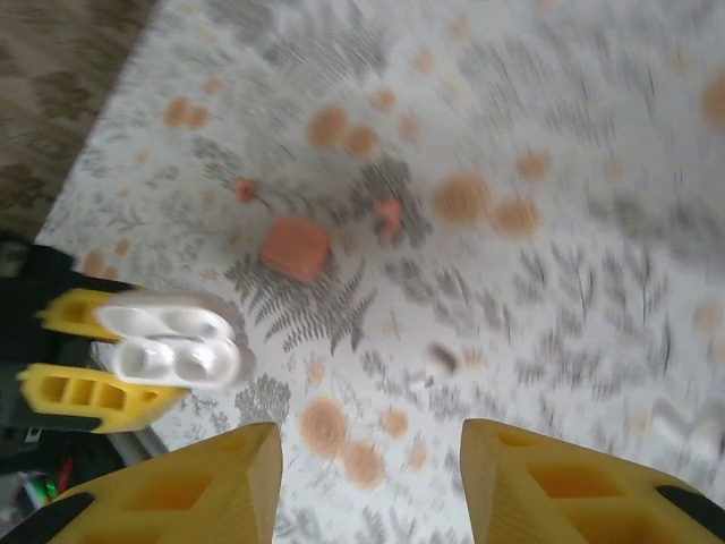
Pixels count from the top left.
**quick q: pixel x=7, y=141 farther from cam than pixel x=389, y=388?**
yes

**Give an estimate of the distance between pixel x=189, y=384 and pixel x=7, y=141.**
23.5 inches

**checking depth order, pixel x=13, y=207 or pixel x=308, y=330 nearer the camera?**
pixel x=308, y=330

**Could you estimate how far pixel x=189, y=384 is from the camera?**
7.3 inches

